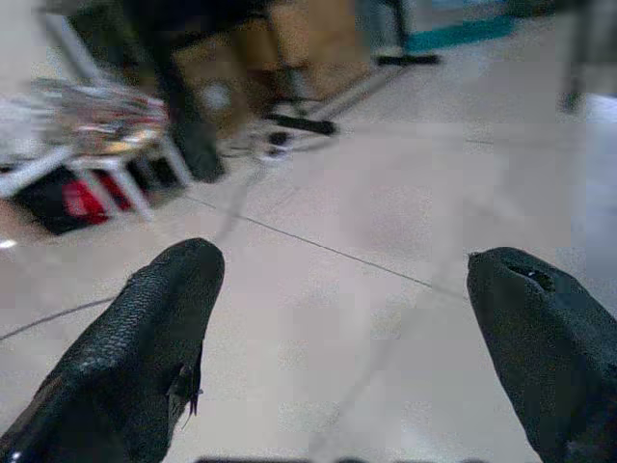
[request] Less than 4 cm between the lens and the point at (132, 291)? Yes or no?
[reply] no
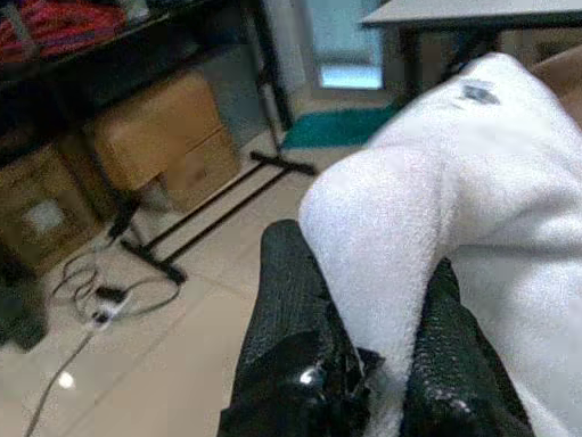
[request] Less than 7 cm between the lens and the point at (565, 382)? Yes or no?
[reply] no
